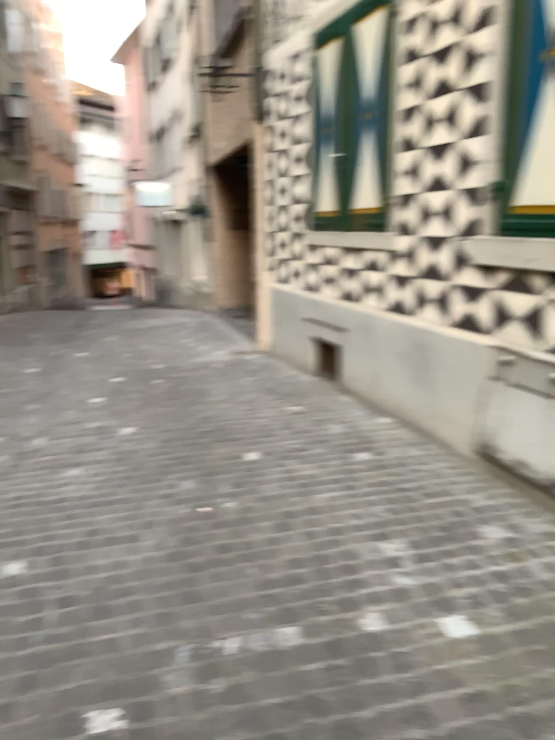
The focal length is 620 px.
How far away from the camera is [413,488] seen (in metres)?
3.28

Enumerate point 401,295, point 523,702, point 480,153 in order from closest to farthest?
1. point 523,702
2. point 480,153
3. point 401,295

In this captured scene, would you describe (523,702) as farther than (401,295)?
No

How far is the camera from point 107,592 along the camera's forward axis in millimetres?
2426

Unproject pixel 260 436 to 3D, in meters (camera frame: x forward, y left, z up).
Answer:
(4.18, 0.12, -0.46)

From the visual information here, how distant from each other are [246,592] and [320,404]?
2.61 meters

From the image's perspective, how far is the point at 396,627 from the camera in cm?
217

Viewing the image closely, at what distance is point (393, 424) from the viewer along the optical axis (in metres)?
4.39

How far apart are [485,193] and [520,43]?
2.36ft

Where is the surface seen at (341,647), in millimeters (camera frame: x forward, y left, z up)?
(2078, -208, -932)

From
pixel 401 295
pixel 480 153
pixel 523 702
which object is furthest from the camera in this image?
pixel 401 295

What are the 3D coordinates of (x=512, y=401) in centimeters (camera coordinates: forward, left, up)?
(324, -121, -18)

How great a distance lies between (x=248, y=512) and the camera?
3.07 m

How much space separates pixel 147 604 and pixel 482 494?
5.80ft

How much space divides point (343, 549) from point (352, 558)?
78 millimetres

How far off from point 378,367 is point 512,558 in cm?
232

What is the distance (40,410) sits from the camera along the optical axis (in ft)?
16.0

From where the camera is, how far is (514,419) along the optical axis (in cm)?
322

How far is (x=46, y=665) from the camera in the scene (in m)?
2.06

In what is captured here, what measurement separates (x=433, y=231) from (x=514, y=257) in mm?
818

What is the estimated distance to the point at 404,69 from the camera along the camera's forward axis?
4.08 meters

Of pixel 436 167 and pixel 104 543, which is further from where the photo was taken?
pixel 436 167

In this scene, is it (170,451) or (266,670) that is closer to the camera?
(266,670)
